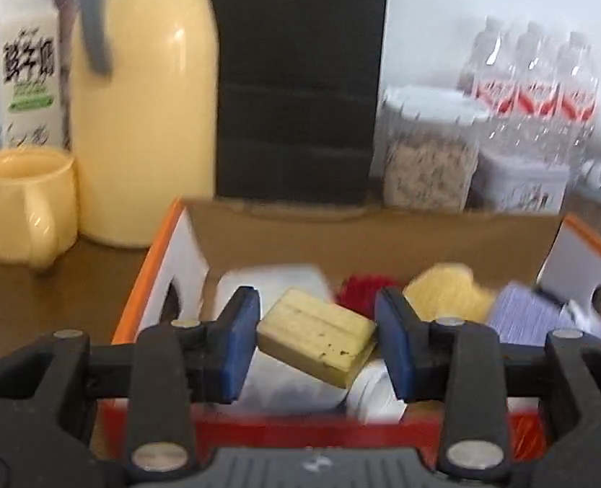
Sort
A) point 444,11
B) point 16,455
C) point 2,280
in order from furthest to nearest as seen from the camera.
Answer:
point 444,11 → point 2,280 → point 16,455

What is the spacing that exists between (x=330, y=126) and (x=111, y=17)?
26.9cm

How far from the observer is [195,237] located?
1.373 feet

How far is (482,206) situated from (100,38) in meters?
0.46

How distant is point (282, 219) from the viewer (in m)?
0.41

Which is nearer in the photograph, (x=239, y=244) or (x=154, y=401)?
(x=154, y=401)

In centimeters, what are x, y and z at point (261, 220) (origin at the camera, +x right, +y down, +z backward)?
(-3.0, -1.8, -41.4)

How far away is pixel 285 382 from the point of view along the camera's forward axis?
24.5cm

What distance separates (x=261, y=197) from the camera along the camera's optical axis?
23.95 inches

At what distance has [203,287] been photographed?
0.41 metres

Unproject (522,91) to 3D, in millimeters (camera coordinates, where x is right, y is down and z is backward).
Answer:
(285, -189, -627)

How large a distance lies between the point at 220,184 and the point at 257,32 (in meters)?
0.17

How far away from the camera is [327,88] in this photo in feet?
1.83

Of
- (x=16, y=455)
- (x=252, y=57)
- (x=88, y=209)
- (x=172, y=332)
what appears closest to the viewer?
(x=16, y=455)

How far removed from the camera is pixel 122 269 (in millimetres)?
436

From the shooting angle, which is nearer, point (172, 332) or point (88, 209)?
point (172, 332)

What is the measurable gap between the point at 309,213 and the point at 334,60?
0.21 metres

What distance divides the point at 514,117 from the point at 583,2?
206mm

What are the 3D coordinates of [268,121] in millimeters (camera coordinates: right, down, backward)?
(-35, -132, -574)

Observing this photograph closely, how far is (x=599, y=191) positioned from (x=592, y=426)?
0.73 m

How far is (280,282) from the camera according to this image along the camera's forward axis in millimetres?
297

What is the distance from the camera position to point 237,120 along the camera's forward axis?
575 millimetres

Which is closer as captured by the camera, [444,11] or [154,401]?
[154,401]
